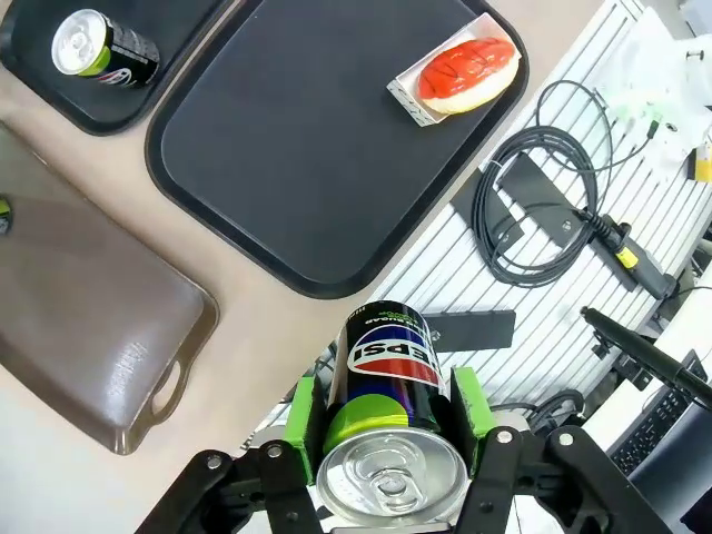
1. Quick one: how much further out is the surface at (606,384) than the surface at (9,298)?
~29.3 centimetres
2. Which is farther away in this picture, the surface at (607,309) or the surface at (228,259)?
the surface at (607,309)
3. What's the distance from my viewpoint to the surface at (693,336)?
~59.4 centimetres
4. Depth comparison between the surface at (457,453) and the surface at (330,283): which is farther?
the surface at (330,283)
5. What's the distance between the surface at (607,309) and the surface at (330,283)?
~53.3 centimetres
